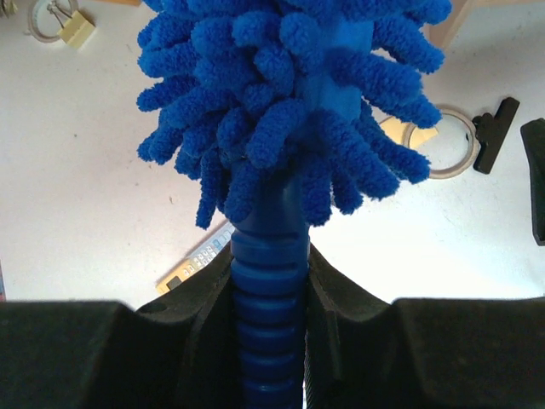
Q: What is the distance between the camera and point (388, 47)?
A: 91 millimeters
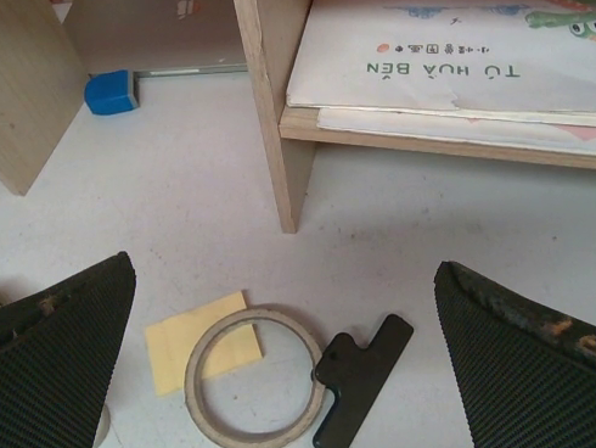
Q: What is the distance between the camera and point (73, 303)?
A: 107 millimeters
